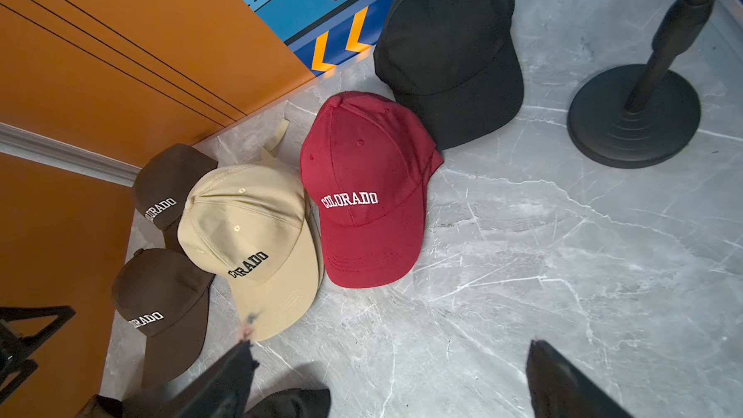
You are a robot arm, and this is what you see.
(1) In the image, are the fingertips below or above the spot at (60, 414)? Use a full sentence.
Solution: The fingertips appear above the spot at (60, 414) in the image.
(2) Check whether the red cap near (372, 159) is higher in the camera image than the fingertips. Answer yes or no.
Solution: Yes.
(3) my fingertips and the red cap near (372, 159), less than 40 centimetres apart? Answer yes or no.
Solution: yes
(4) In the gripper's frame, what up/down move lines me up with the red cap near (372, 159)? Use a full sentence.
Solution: The gripper's vertical error to the red cap near (372, 159), expressed in its own frame, is 0.9 inches down.
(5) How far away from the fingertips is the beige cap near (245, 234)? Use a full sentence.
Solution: The straight-line distance between the gripper tips and the beige cap near (245, 234) is 14.6 inches.
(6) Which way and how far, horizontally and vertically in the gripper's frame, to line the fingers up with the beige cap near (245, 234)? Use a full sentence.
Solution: Aligning the claw with the beige cap near (245, 234) in the tool frame takes 8.3 inches left and 5.3 inches down.
